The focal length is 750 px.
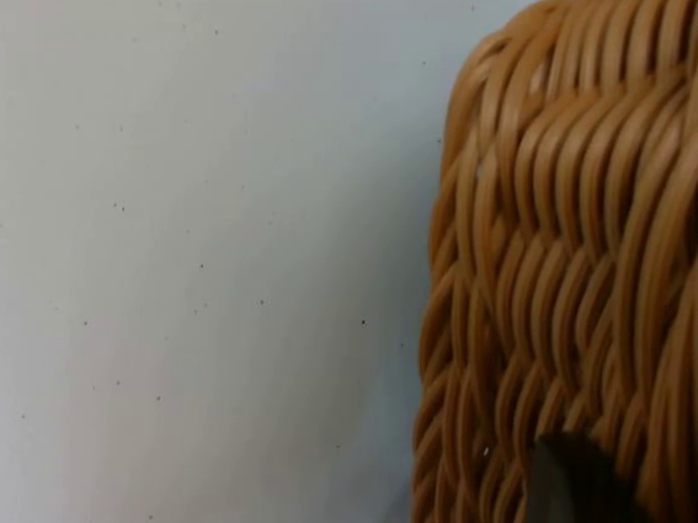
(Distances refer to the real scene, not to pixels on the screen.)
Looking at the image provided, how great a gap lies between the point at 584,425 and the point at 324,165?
0.143m

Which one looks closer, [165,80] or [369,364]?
[165,80]

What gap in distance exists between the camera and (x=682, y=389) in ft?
0.325

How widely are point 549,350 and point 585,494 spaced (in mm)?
35

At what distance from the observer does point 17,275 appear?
7.31 inches

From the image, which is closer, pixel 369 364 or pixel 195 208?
pixel 195 208

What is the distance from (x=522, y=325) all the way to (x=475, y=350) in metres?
0.014

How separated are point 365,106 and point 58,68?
0.100m

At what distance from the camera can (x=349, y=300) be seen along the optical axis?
26.7cm

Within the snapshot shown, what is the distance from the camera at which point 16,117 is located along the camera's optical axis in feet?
0.579

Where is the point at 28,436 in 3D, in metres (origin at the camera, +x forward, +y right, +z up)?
(0.198, -0.083, -0.046)

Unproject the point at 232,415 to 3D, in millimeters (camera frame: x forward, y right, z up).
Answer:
(243, -38, -50)

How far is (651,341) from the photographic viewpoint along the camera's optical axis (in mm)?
104

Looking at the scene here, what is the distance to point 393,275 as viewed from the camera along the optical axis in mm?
280

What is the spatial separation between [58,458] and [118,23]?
0.115m

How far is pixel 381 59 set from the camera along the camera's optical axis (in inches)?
9.68

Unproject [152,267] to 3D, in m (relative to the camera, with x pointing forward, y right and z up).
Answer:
(0.212, -0.055, -0.002)

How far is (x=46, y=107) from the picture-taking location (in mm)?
181

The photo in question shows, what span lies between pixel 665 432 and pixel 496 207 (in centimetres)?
4.8

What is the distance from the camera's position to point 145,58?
196mm
